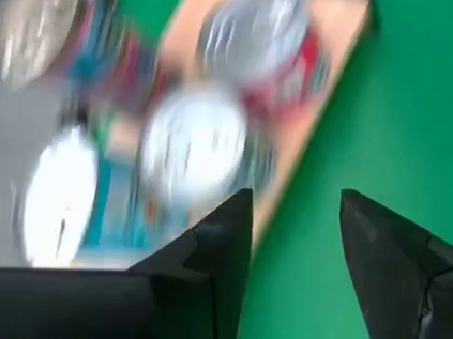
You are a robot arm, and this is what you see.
> Which way to the silver lid at (192, 145) from the tool tip, left or right? Reply in plain English.
The silver lid at (192, 145) is positioned to the gripper's left.
> The silver lid at (192, 145): how far in front of the fingers, along the direction the hand points? (Unit: mm) Reply in plain English.
The forward offset of the silver lid at (192, 145) from the gripper's fingertips along the approach axis is 123 millimetres.
